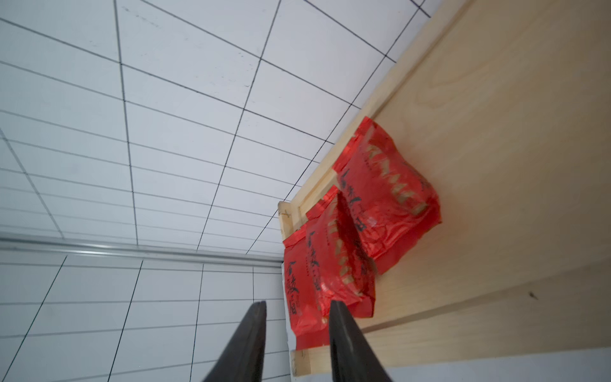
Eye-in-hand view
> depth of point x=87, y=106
~30.6 cm
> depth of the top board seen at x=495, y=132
~11.1 cm
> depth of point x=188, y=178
~44.5 cm
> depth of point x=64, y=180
~40.2 cm
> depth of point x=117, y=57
~26.6 cm
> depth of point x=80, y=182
~41.0 cm
